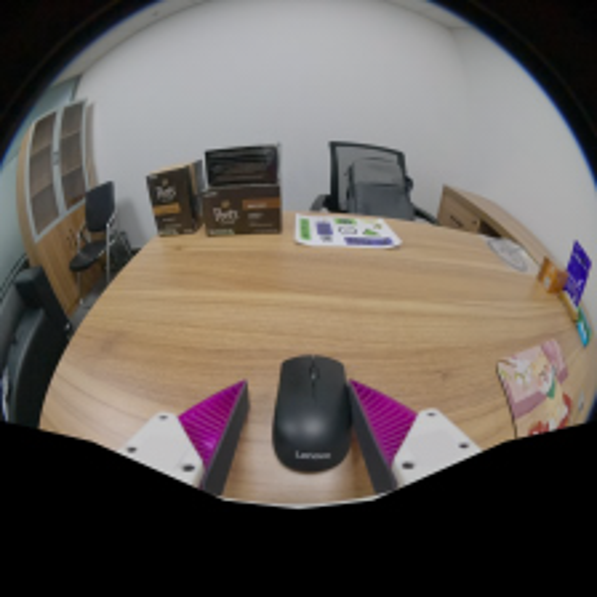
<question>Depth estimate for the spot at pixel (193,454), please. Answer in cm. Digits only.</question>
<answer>7.1</answer>
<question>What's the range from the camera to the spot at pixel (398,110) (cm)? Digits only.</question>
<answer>103.7</answer>
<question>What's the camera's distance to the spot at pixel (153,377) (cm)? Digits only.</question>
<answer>19.7</answer>
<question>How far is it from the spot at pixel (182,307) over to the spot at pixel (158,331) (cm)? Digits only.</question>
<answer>4.7</answer>
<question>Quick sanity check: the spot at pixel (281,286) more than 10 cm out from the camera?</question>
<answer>Yes.</answer>
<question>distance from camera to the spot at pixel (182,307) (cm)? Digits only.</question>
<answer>27.5</answer>
